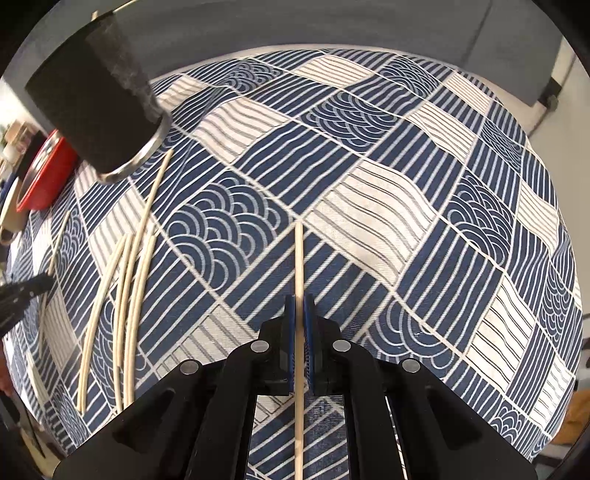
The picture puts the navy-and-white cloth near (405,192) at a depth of 0.15 meters.
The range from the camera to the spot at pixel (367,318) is 0.12 meters.
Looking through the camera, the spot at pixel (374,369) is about 0.07 meters away.
